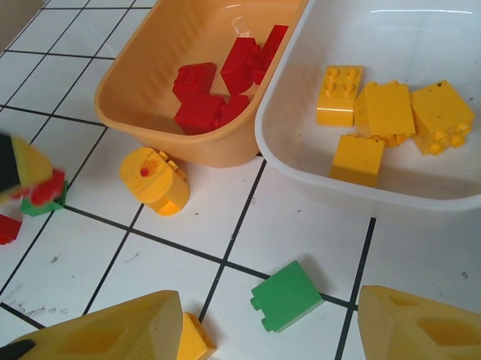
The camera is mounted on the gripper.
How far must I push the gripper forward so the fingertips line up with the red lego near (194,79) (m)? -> 0.27 metres
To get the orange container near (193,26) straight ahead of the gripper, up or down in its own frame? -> up
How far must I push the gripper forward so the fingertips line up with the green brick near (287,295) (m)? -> 0.09 metres
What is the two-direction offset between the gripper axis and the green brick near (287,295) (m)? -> right: 0.02 metres and down: 0.09 metres
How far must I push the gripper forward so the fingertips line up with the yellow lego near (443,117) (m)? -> 0.15 metres
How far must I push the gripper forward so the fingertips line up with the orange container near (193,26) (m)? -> 0.35 metres
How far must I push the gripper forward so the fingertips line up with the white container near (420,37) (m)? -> 0.26 metres
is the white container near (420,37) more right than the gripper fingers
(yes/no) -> yes
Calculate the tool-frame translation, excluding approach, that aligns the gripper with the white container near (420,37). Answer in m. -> right: 0.15 metres and up: 0.06 metres
